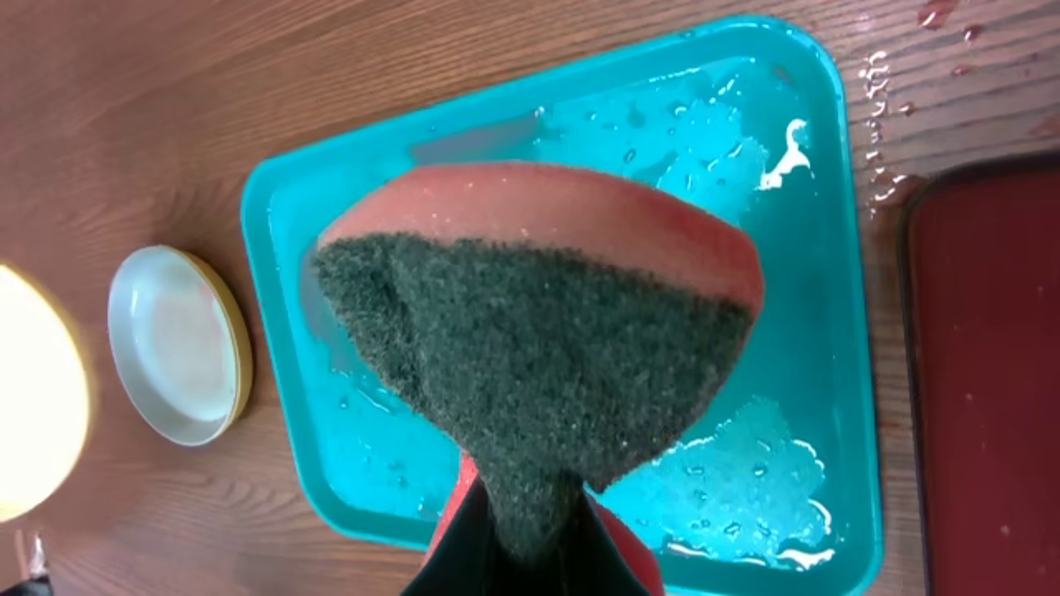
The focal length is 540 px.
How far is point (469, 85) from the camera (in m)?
0.329
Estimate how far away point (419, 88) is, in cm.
34.6
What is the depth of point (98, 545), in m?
0.692
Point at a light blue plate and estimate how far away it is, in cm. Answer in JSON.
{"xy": [174, 343], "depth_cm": 51.4}
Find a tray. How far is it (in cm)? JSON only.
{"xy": [282, 199], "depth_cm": 41.7}
